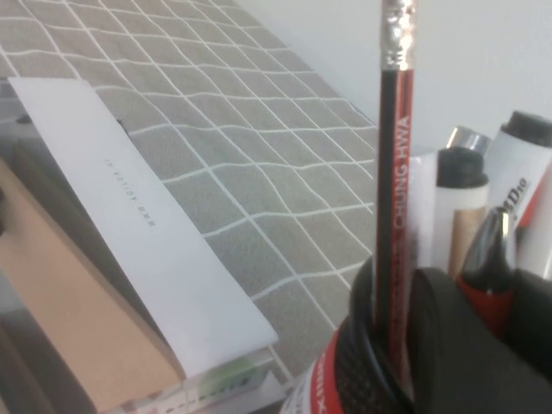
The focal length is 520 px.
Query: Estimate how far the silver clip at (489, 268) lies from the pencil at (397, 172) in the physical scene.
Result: 0.027 metres.
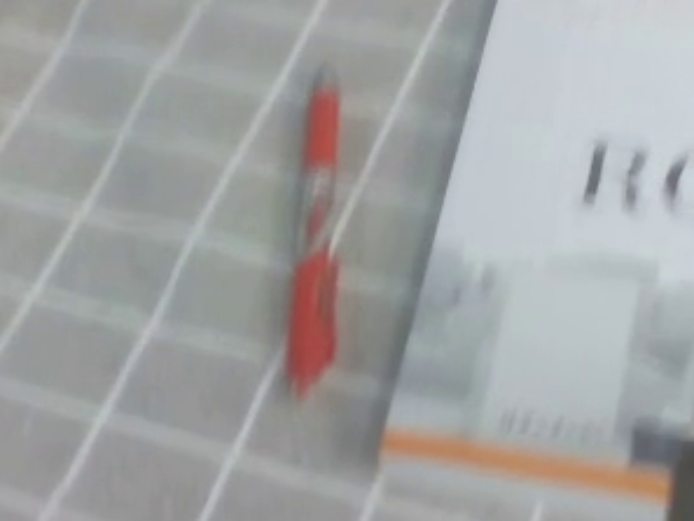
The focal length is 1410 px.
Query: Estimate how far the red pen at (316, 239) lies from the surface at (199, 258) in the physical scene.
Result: 0.042 metres.
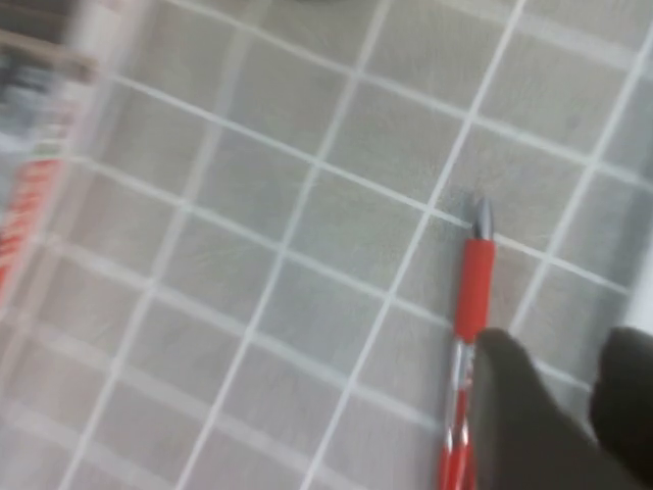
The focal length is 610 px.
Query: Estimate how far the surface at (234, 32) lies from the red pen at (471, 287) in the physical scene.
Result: 0.140 metres.
